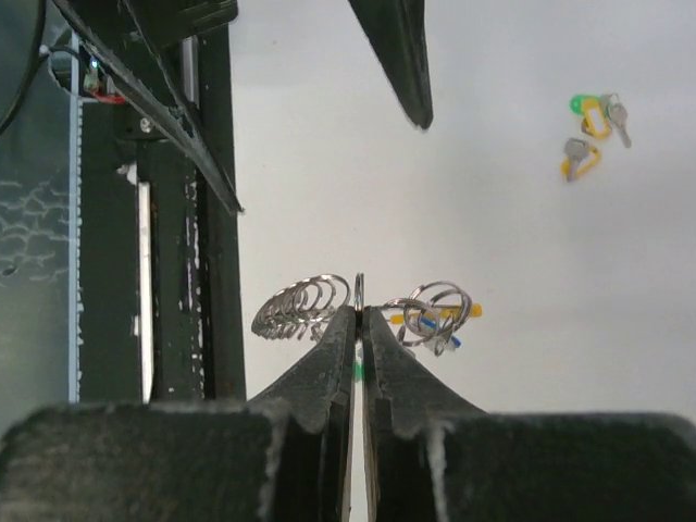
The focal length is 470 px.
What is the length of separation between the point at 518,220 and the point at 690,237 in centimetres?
19.6

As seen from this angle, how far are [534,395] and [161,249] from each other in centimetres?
41.1

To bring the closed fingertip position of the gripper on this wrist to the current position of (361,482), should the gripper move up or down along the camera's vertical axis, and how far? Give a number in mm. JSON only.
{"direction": "down", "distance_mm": 32}

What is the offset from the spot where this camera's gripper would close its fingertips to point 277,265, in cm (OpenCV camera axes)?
(-7.5, -1.2, 33.7)

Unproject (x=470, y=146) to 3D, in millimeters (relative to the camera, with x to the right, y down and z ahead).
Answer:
(135, -127, 513)

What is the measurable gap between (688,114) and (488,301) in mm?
330

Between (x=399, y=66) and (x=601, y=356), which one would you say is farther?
(x=601, y=356)

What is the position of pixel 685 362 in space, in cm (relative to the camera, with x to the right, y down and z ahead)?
(36.0, 10.8, 48.1)

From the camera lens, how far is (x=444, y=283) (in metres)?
0.487

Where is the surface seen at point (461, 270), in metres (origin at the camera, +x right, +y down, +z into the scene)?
(0.120, 0.010, 0.491)

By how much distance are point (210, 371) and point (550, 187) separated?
411 millimetres

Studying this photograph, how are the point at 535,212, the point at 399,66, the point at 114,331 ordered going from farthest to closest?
the point at 535,212
the point at 114,331
the point at 399,66

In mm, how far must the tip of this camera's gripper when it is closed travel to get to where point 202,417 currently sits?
117

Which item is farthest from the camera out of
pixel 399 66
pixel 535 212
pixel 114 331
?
pixel 535 212

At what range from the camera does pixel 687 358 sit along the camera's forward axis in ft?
1.581

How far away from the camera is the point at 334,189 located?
0.501m

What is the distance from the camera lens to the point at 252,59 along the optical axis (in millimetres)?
521

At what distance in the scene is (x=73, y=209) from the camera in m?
0.485

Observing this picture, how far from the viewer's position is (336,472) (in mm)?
48

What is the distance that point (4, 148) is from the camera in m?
0.493

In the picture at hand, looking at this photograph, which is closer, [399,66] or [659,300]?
[399,66]

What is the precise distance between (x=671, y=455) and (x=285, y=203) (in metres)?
0.480

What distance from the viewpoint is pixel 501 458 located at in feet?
0.101

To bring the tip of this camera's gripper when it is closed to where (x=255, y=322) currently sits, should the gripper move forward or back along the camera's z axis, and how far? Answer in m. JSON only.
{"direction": "forward", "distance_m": 0.325}

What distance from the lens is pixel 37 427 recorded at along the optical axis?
0.033m

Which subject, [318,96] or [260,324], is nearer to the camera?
[260,324]

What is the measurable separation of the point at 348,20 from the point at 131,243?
0.343 m
